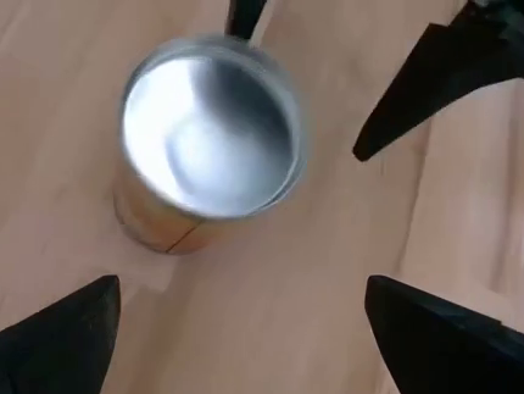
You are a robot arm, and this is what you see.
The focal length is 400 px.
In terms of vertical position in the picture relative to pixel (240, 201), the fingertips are further down.
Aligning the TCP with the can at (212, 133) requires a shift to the left.
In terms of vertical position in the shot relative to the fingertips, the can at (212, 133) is further up.
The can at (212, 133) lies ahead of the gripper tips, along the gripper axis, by 1.9 inches.
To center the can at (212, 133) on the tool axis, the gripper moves 0.4 inches left and 1.4 inches up.
